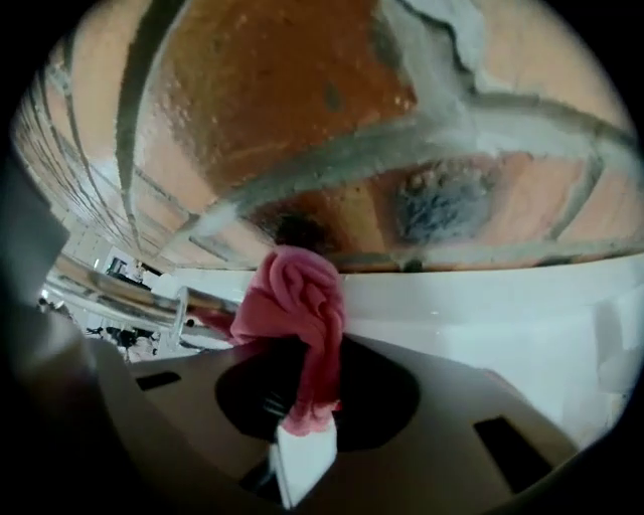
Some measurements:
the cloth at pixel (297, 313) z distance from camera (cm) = 9.5
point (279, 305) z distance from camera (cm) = 9.4
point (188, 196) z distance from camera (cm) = 6.3
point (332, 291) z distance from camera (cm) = 10.2
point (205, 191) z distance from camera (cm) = 5.9
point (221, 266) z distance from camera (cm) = 17.5
